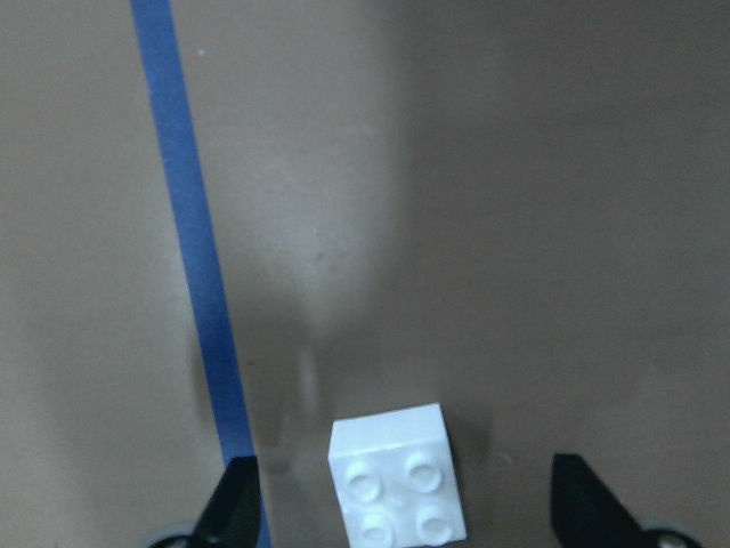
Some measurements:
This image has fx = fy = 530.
Which is the closer of the two, the surface at (278, 426) or the surface at (365, 62)?
Answer: the surface at (365, 62)
Which is the more distant of the surface at (45, 32) and the surface at (17, 461)?
Answer: the surface at (17, 461)
How much distance separates the camera from the surface at (265, 208) (inches)? No need to be exact.
Answer: 6 inches
Less than 8 inches from the camera: is that where the surface at (340, 363) is? Reply YES or NO.
Answer: YES
Checking: how far is the surface at (481, 51) from my camera right now (inches)? No need to be exact.
Answer: 5 inches
how far apart the surface at (481, 51) and the surface at (17, 461)
I need it in inches. No need to be exact.
Answer: 7 inches
Measure how far the surface at (365, 62) and the surface at (340, 363) are from each other. I need it in inches. No need to be exact.
Answer: 3 inches
